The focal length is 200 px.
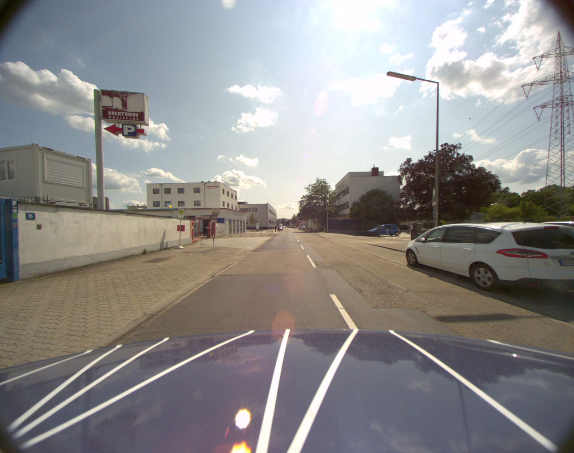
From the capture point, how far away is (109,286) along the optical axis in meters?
5.36

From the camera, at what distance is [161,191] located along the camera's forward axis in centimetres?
5593

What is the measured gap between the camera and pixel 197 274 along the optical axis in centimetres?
718

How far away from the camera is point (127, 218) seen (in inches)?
355

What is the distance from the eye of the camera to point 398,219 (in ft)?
146

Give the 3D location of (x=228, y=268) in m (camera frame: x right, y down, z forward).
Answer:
(-2.51, 1.66, 8.49)

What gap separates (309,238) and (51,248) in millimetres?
20419

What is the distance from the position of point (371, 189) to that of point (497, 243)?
4319 cm

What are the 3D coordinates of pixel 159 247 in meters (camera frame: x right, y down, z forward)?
(-7.48, 1.11, 11.69)

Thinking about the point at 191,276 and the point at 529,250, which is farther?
the point at 191,276

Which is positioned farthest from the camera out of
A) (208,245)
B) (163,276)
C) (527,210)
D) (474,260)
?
(527,210)

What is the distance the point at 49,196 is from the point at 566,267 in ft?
62.7

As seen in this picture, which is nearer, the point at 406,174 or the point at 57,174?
the point at 57,174

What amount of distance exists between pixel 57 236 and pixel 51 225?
0.34 m

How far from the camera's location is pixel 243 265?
9.13 meters

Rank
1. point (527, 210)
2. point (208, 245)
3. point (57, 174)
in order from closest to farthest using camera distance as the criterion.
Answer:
1. point (57, 174)
2. point (208, 245)
3. point (527, 210)

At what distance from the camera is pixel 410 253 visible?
783cm

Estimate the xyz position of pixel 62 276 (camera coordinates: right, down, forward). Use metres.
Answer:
(-6.73, 1.42, 6.01)

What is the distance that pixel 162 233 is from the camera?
39.8 ft

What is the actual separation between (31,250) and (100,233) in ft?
7.32

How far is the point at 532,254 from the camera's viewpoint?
402 centimetres

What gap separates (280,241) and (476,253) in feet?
56.8

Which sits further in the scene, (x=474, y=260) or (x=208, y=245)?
(x=208, y=245)
